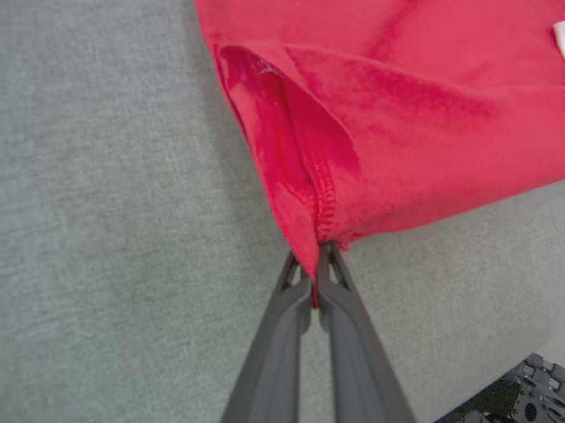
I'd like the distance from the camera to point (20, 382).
Approx. 101 mm
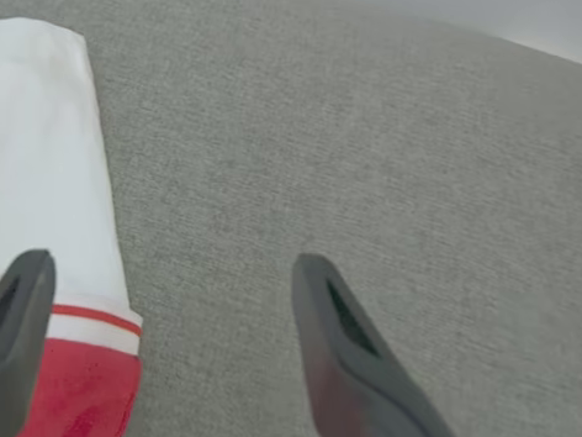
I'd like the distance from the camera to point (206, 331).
Approx. 211 mm
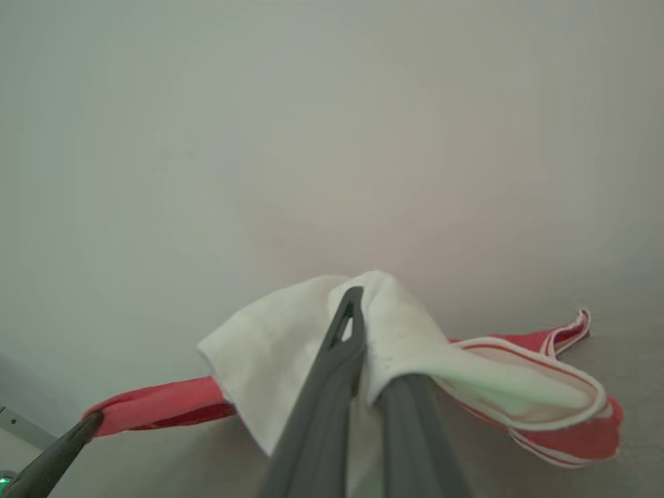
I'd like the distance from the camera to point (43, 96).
Approx. 454 mm
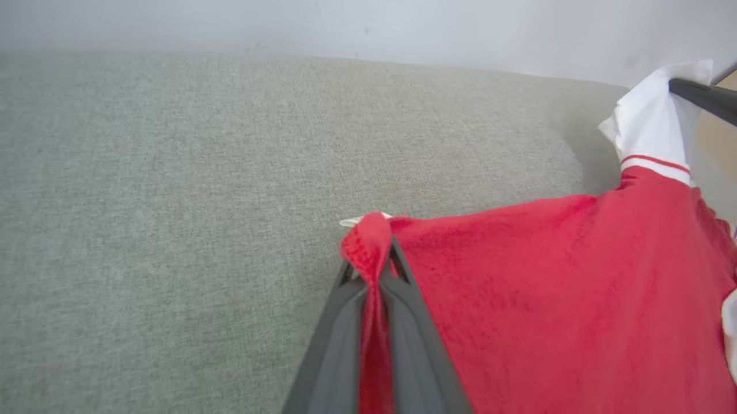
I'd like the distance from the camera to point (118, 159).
Approx. 143 mm
